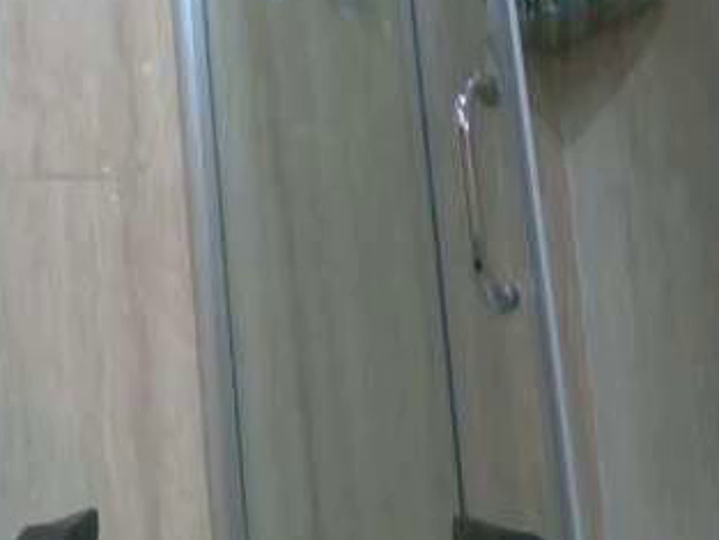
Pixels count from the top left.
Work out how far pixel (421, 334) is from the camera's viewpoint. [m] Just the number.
0.722

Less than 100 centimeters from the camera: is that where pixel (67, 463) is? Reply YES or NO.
YES

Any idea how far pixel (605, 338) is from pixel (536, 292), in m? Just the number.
0.883

